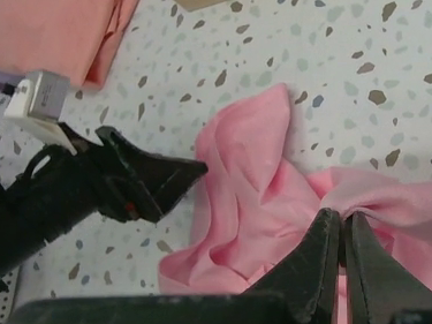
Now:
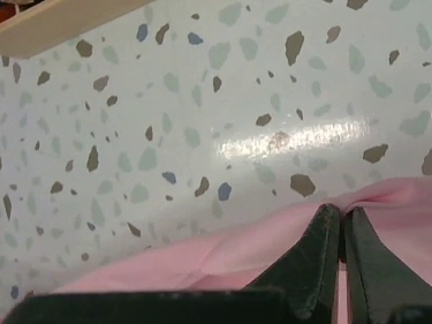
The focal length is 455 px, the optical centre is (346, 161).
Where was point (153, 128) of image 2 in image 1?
[274, 58]
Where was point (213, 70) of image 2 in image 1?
[328, 23]
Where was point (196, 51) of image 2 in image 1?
[319, 11]
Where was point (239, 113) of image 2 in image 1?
[340, 50]
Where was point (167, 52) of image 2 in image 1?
[297, 11]
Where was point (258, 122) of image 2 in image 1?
[353, 56]
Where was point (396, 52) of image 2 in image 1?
out of view
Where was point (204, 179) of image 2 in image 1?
[304, 92]
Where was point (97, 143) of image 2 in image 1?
[228, 67]
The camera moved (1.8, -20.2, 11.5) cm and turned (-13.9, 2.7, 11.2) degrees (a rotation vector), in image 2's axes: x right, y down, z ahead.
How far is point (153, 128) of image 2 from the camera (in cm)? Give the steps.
Same point in image 1: (274, 58)
Lens distortion: small
Without the rotation = (274, 58) rotated by (13.9, -2.7, -11.2) degrees = (213, -48)
Shift in y = -48 - 128 = -176 px
Pixels from centre = -48 - 161 = -209 px
Depth = (focal length * move down - pixels from centre * move ahead) / shift = (455 * (-20.2) - (-209) * 11.5) / (-176) = (-9191 - (-2403.5)) / (-176) = -6787.5 / (-176) = 38.6 cm
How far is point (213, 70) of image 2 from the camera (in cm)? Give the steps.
Same point in image 1: (328, 23)
Lens distortion: small
Without the rotation = (328, 23) rotated by (13.9, -2.7, -11.2) degrees = (262, -101)
Shift in y = -101 - 70 = -171 px
Pixels from centre = -101 - 161 = -262 px
Depth = (focal length * move down - pixels from centre * move ahead) / shift = (455 * (-20.2) - (-262) * 11.5) / (-171) = (-9191 - (-3013)) / (-171) = -6178 / (-171) = 36.1 cm
